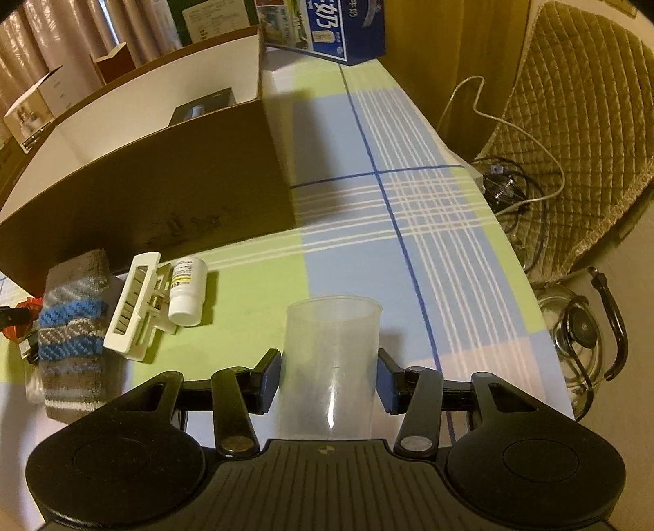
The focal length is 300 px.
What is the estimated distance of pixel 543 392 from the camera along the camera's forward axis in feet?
0.51

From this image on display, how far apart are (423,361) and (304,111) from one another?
1.039 feet

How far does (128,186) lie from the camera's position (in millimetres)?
168

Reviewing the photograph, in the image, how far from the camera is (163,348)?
8.09 inches

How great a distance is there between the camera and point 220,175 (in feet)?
0.60

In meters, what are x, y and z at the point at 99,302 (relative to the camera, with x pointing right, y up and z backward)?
(-0.173, -0.015, -0.186)

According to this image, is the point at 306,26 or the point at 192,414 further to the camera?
the point at 306,26

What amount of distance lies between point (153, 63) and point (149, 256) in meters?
0.27

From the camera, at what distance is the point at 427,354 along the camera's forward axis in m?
0.18

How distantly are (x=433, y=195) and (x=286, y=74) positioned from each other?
1.120 ft

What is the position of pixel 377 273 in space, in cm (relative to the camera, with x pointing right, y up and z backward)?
(3.7, 0.7, -21.8)

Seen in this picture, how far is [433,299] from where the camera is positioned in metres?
0.20

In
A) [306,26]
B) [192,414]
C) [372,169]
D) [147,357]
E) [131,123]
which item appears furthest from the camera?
[306,26]

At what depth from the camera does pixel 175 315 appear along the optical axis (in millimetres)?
195

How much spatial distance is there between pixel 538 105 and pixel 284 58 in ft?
1.81

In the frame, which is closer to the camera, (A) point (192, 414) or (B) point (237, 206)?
(A) point (192, 414)

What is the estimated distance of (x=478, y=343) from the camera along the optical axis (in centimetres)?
18.2

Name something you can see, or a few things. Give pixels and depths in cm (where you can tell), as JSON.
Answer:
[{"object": "small white pill bottle", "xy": [187, 292], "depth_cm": 20.0}, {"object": "chair", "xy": [580, 134]}, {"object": "white clip", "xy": [133, 306], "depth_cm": 20.0}, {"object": "clear plastic cup", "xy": [332, 358]}]
